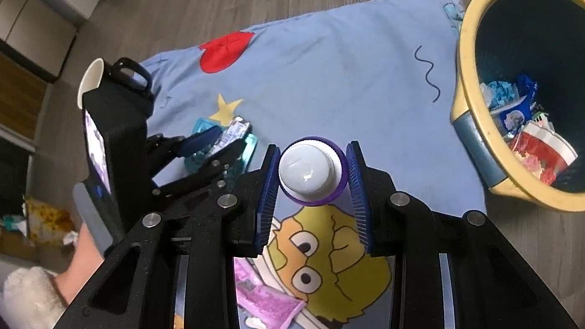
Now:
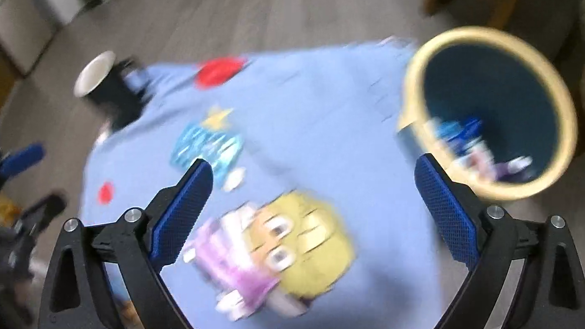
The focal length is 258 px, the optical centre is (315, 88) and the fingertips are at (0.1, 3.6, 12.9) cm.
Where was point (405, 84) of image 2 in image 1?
[459, 54]
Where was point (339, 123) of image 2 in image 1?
[375, 107]
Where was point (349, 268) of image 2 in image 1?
[386, 290]
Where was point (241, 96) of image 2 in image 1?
[253, 79]
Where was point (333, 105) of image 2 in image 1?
[365, 82]
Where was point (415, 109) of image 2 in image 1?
[473, 88]
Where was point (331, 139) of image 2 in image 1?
[366, 131]
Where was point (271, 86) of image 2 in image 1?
[287, 62]
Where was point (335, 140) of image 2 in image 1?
[371, 132]
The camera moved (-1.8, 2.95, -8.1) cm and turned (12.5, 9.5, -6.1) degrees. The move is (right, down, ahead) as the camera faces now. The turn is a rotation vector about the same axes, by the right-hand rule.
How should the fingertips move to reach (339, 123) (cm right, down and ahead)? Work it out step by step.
Same point in image 1: (375, 107)
Lens distortion: small
Without the rotation = (375, 107) rotated by (-12.5, -9.5, 6.1) degrees = (327, 169)
Disparity in y = 169 - 123 = 46 px
Pixels from centre = 169 - 88 = 81 px
Depth = (focal length * move down - pixels from centre * move ahead) / disparity = (258 * 2.95 - 81 * (-8.1)) / 46 = (761.1 - (-656.1)) / 46 = 1417.2 / 46 = 30.8 cm
Right of the camera = (x - centre x) * depth / focal length = (339 - 315) * 30.8 / 258 = 2.9 cm
Down from the camera = (y - centre y) * depth / focal length = (123 - 88) * 30.8 / 258 = 4.2 cm
From the fingertips = (right, down, depth) - fingertips = (2.9, 4.2, 30.8) - (0.1, 3.6, 12.9) = (2.8, 0.6, 17.9) cm
Between the fingers? no
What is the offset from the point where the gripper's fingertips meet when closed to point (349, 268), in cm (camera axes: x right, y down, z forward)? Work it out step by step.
Same point in image 1: (386, 290)
Lens distortion: too large to triangulate
Depth by eye ≈ 20.6 cm
Right of the camera ≈ 3.4 cm
Down from the camera ≈ 17.6 cm
From the fingertips = (right, down, depth) - fingertips = (3.4, 17.6, 20.6) - (0.1, 3.6, 12.9) = (3.3, 14.0, 7.7) cm
Between the fingers? no
